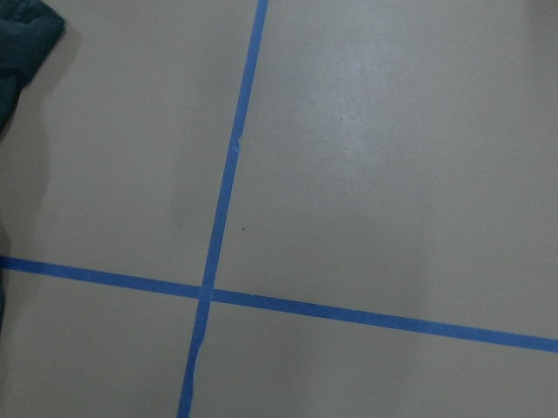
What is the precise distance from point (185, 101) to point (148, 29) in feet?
0.279

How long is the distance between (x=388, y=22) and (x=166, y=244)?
0.287m

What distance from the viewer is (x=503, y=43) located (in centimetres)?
37.2

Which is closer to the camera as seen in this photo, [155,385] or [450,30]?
[155,385]

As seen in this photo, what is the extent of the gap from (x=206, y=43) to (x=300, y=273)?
0.231m

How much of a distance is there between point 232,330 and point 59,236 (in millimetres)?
166

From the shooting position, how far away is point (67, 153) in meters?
0.357

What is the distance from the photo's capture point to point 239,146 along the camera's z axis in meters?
0.355

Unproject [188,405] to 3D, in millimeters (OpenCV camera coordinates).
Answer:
(-70, 152, 310)

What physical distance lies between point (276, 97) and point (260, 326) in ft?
0.655

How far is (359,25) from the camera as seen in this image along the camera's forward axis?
0.378 metres

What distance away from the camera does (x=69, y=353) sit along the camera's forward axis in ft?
1.049

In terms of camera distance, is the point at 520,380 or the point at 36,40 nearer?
the point at 520,380

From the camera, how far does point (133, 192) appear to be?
0.347m

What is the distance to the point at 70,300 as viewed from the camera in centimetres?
32.8

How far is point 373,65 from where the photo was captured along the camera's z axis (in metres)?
0.369

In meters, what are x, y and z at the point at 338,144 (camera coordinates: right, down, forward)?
(0.051, -0.055, 0.353)

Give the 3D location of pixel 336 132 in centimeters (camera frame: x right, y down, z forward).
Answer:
(4.9, -6.6, 35.6)

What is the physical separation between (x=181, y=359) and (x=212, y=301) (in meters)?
0.050

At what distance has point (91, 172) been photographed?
13.86 inches
